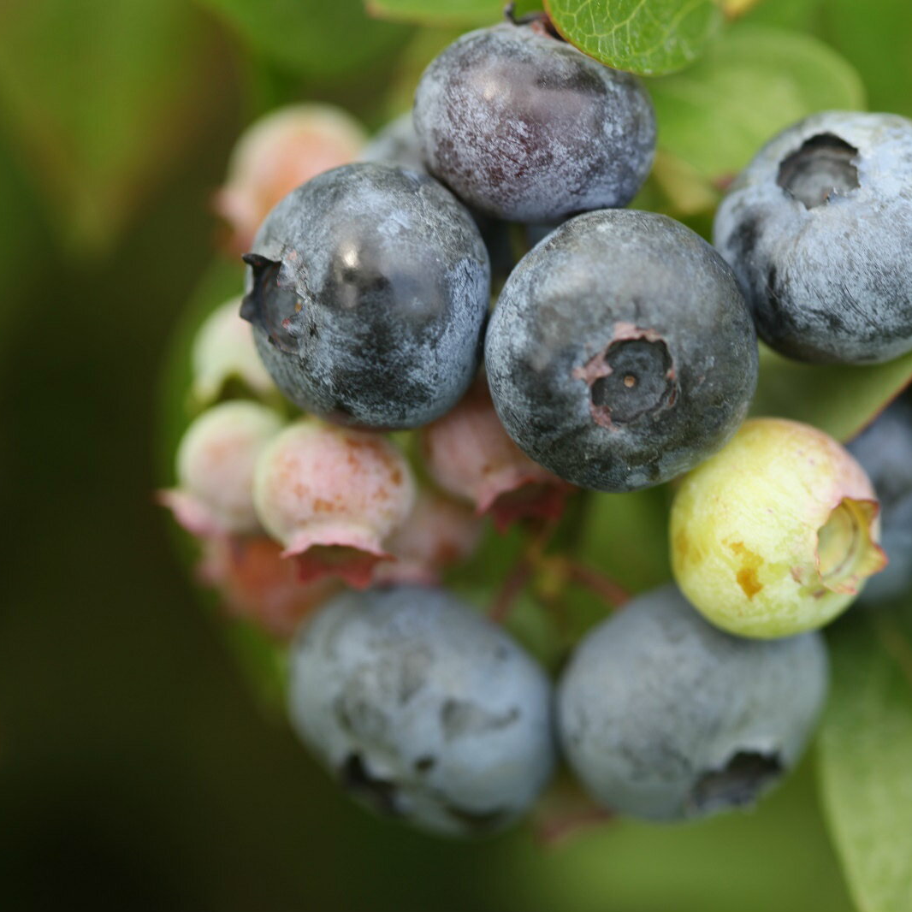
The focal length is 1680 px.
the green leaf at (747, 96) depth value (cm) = 11
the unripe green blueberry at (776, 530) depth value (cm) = 9
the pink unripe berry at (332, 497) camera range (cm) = 10
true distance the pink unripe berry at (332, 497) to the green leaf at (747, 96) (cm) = 4
